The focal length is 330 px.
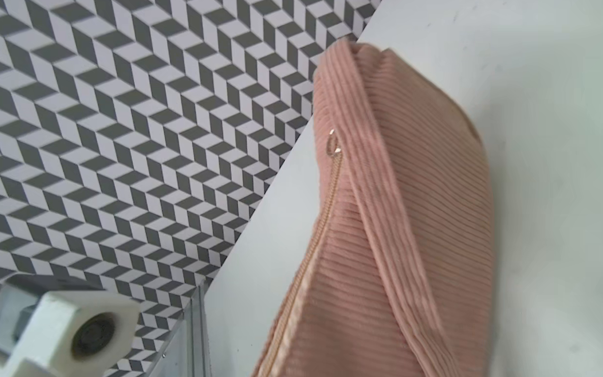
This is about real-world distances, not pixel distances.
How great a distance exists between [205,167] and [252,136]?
84mm

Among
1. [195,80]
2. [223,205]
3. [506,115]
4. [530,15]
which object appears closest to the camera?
[506,115]

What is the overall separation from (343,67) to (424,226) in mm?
84

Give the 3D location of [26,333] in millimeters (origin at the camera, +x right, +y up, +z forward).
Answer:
(-114, -59, 161)

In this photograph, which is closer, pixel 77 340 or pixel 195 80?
pixel 77 340

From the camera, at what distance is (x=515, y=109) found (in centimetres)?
22.6

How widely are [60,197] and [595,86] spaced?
0.612m

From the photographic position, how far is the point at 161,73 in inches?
19.14

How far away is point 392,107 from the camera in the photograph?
161 mm

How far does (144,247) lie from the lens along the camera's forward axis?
22.68 inches

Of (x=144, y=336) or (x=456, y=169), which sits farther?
(x=144, y=336)

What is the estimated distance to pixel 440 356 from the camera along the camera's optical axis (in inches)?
5.06

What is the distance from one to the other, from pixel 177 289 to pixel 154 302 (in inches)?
1.62

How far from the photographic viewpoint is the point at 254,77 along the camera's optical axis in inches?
19.88

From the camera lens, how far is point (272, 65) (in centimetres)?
50.4

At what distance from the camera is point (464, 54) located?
301 millimetres

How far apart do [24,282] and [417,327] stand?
0.179 m

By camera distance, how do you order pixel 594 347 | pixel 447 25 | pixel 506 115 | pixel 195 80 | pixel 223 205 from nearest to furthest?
1. pixel 594 347
2. pixel 506 115
3. pixel 447 25
4. pixel 195 80
5. pixel 223 205

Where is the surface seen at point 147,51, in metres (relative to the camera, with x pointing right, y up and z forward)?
(-0.184, 0.157, 0.474)

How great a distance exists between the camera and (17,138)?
488 millimetres

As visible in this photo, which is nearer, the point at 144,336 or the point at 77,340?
the point at 77,340

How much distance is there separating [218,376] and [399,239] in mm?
387

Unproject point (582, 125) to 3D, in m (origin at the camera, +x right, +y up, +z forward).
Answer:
(0.176, 0.038, 0.181)
